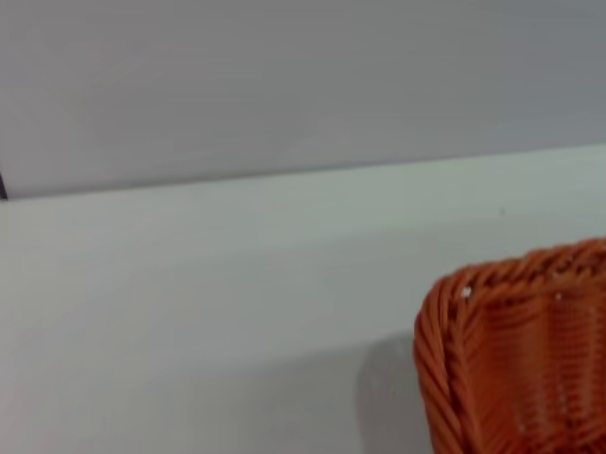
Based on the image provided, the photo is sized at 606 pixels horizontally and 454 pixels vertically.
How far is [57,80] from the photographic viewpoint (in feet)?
1.37

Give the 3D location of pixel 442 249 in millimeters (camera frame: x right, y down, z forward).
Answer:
(76, 12, 454)

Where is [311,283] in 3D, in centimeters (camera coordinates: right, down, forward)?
(0.4, 2.9, 43.3)

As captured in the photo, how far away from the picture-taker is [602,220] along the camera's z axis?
47.5 centimetres

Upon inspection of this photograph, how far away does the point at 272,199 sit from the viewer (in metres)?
0.48

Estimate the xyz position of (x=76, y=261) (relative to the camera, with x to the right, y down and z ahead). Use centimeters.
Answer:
(-11.5, 1.7, 43.8)

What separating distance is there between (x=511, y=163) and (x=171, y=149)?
20.4cm

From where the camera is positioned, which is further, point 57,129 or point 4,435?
point 57,129

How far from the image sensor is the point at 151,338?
40.5cm

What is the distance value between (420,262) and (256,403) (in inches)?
4.79

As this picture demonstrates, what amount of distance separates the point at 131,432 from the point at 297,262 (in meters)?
0.12

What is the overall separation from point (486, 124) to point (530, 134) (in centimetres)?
3.4

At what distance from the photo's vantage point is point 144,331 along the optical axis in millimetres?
407

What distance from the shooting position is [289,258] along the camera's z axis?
445 mm

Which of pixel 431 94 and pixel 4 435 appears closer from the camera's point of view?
pixel 4 435

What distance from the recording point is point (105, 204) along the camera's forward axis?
1.538ft

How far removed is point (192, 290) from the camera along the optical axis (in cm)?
42.7

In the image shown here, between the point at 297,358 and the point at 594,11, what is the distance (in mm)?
247

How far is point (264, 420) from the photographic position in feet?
1.24

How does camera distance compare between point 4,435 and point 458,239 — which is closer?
point 4,435

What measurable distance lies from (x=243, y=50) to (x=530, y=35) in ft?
0.52
